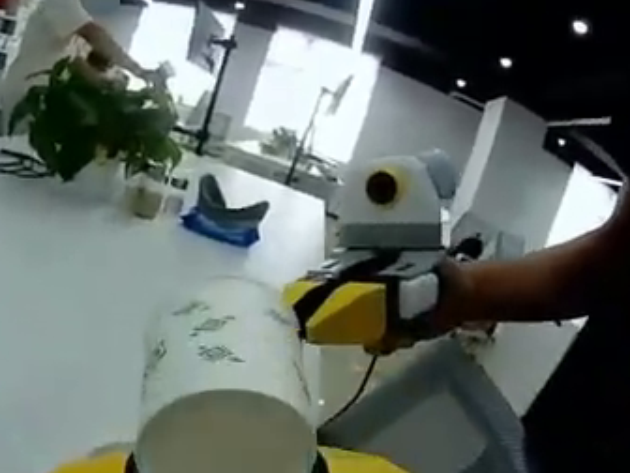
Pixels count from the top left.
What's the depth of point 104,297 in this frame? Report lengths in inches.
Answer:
Depth: 18.3 in.
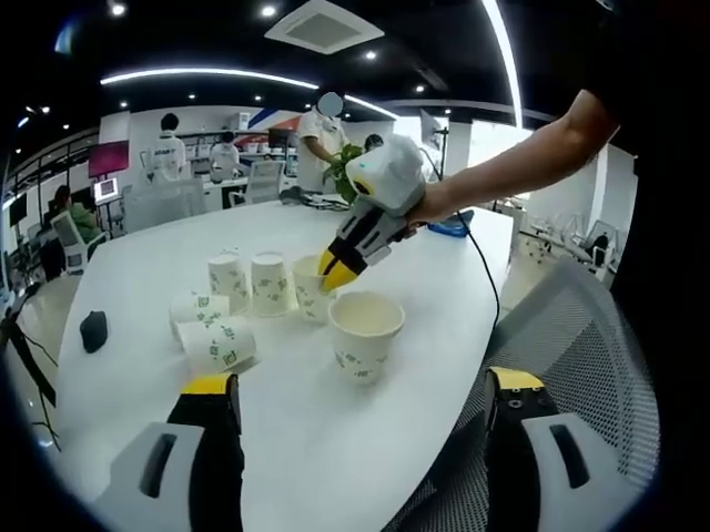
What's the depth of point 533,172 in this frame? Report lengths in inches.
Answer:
Depth: 9.0 in.
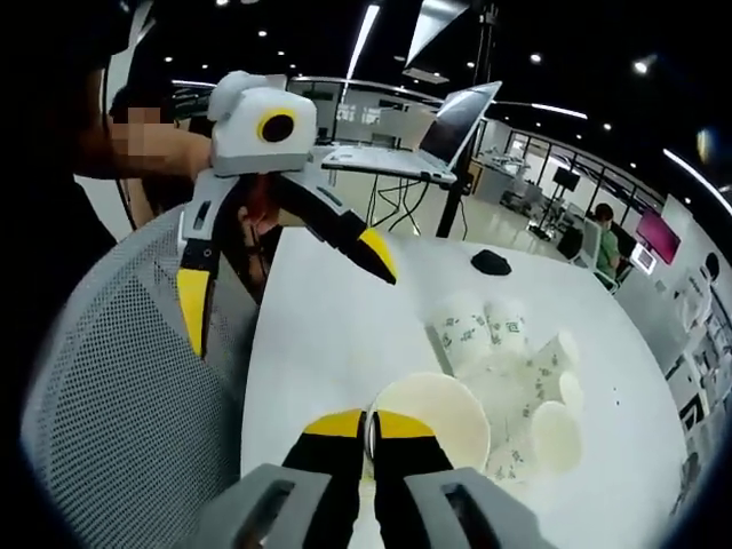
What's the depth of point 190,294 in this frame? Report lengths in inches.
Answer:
Depth: 4.3 in.
